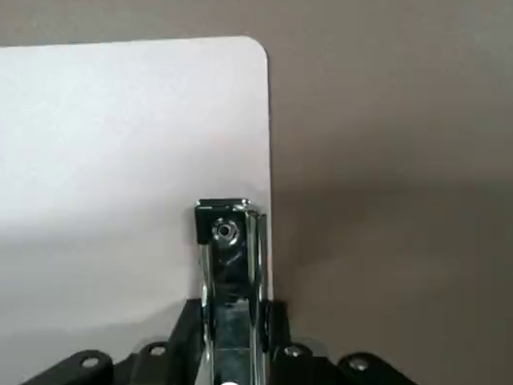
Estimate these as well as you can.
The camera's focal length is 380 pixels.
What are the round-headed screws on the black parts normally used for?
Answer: Fastening parts together
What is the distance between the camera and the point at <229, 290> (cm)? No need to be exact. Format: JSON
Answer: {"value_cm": 14}
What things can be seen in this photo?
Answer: A white flat panel, a brownish-grey surface, and a black and shiny metal gripper with screws
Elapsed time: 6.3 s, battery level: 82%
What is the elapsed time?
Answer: 6.3 s
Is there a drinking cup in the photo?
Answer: No, there is no cup in view.
